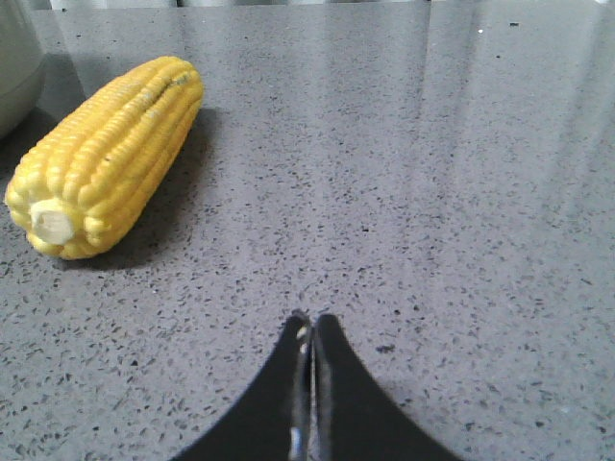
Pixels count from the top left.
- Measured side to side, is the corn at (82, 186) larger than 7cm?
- Nope
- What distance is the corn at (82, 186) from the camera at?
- About 0.172m
